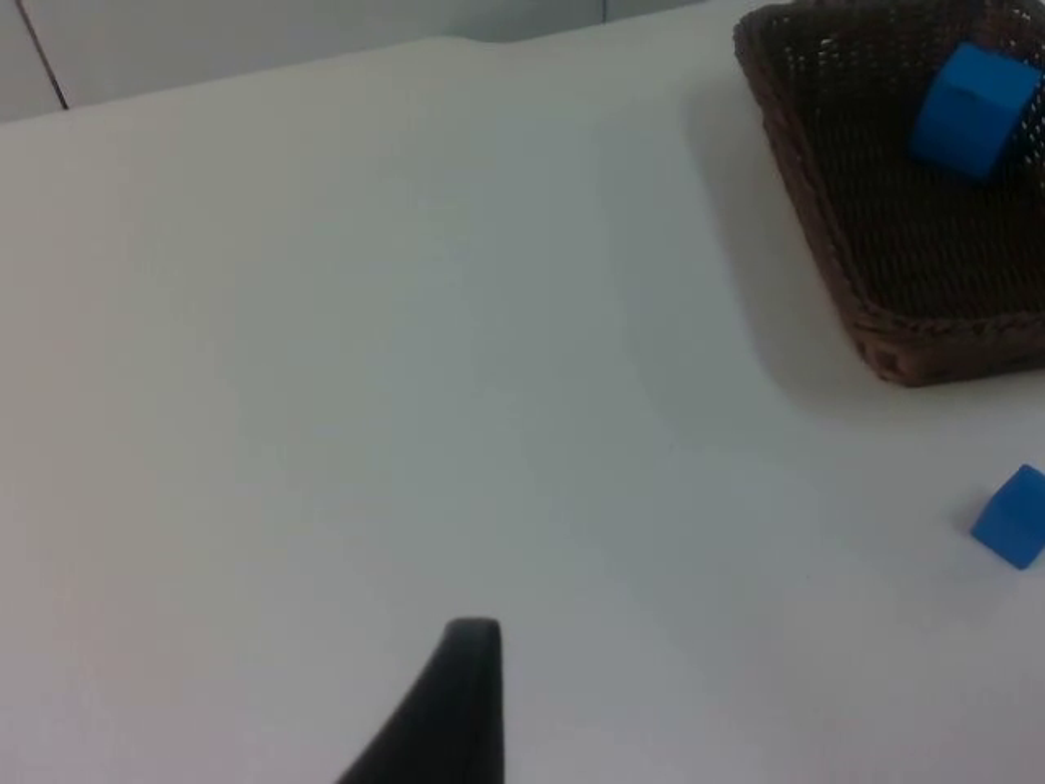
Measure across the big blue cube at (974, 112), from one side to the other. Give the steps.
True size ≈ 4.8 cm
Edge pixels: (930, 93), (1012, 128)
Apparent size = √((1012 − 930)² + (128 − 93)²) = 89 px
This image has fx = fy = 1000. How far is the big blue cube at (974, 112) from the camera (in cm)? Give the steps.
Depth = focal length × true size / apparent size = 1000 × 4.8 / 89 = 53.9 cm
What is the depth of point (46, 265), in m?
0.588
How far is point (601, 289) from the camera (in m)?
0.564
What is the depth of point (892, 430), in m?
0.495
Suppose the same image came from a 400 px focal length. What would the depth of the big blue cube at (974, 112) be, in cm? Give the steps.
Depth = focal length × true size / apparent size = 400 × 4.8 / 89 = 21.6 cm
